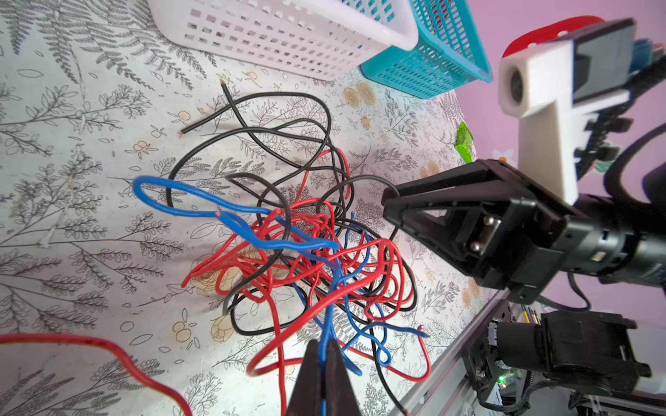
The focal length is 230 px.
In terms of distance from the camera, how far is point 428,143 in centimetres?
42.8

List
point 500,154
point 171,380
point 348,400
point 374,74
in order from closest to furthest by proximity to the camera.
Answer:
point 348,400 → point 171,380 → point 374,74 → point 500,154

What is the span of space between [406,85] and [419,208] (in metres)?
0.301

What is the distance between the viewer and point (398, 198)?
18.0cm

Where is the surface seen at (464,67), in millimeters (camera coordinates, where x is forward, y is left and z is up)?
(326, -196, 194)

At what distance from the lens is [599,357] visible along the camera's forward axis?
270 mm

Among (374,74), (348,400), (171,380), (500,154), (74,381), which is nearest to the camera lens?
(348,400)

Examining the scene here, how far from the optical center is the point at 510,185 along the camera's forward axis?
0.494 ft

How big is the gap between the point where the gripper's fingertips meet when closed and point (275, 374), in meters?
0.117

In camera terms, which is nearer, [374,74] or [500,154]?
[374,74]

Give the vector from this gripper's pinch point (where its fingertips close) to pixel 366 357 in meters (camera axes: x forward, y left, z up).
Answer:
(0.142, -0.043, -0.085)

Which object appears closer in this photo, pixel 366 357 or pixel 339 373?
pixel 339 373

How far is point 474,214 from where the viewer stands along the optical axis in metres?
0.154

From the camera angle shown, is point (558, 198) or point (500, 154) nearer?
point (558, 198)

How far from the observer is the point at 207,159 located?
19.3cm

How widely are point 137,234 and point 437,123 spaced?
511 millimetres

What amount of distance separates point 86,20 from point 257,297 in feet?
0.741

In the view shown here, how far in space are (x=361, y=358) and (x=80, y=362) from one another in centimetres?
21.0

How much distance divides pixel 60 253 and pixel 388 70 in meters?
0.382

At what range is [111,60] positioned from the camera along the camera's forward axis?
0.560ft

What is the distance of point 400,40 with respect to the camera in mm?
218

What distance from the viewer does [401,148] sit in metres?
0.370

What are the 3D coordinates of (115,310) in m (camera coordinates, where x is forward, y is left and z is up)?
(0.141, 0.127, -0.054)

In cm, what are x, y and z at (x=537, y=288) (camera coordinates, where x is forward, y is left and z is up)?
(13.9, -12.7, -4.1)

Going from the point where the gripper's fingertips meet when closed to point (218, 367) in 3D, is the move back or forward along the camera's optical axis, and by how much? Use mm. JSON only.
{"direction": "forward", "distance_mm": 69}

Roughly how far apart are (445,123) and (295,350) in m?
0.504

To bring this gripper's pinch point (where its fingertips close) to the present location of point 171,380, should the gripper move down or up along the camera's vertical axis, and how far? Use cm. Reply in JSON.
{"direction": "down", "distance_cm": 4.7}
